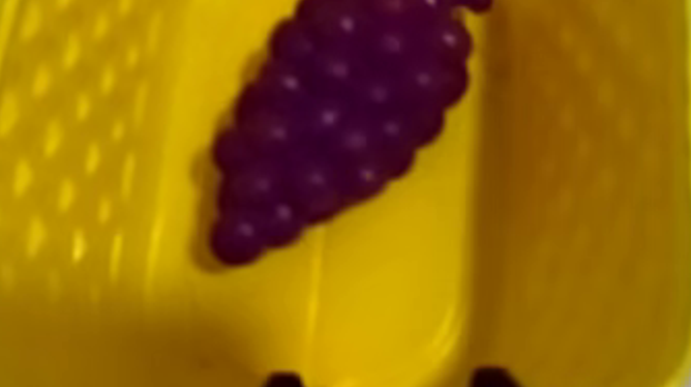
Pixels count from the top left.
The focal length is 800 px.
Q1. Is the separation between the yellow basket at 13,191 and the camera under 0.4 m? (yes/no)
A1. Yes.

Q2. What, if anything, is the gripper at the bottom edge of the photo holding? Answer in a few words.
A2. Nothing

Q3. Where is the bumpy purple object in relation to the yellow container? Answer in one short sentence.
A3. The bumpy purple object is inside the yellow container.

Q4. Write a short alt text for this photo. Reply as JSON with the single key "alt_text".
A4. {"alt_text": "A bunch of purple toy-like grapes lying in a yellow plastic basket, with two dark gripper tips at the bottom edge."}

